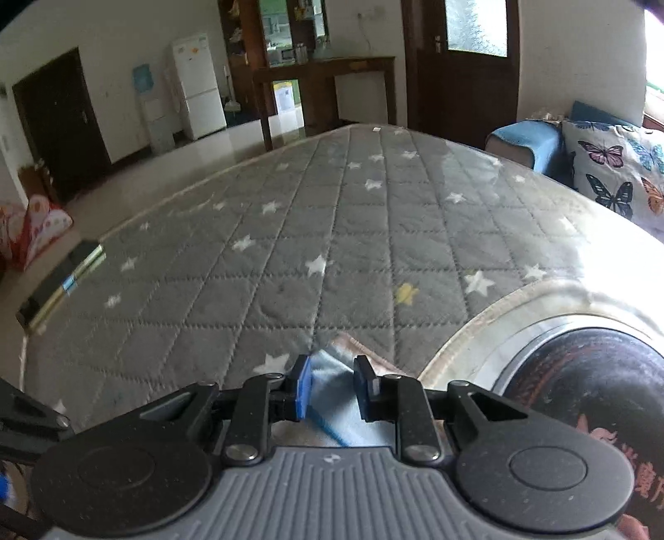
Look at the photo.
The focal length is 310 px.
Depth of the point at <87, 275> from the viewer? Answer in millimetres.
292 mm.
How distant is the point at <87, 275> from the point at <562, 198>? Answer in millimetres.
612 mm.
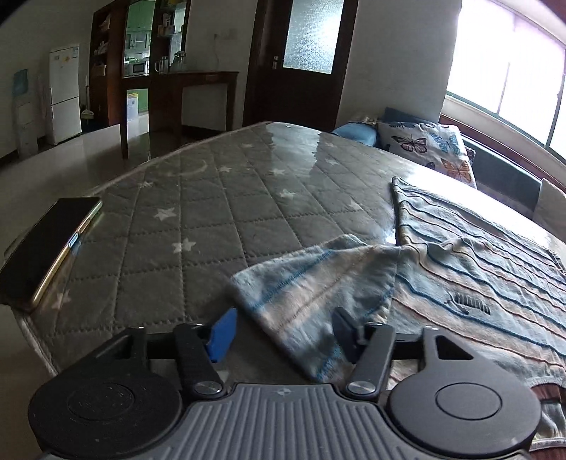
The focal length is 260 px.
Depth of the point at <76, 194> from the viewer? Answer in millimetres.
1594 mm.
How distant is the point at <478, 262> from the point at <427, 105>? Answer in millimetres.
1851 mm.
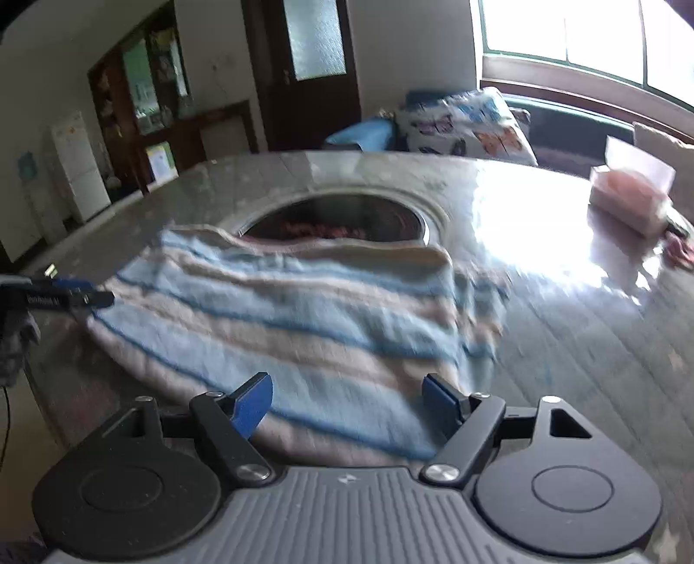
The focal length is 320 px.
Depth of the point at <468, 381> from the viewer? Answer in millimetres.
187 mm.
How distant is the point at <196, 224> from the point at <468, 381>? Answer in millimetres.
434 mm.
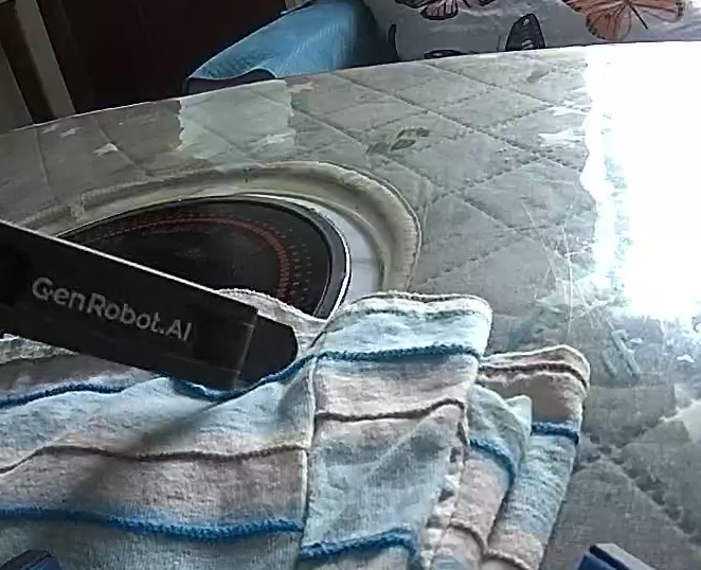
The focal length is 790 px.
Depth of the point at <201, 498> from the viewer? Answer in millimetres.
160 mm.
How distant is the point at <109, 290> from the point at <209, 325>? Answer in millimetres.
22 mm.
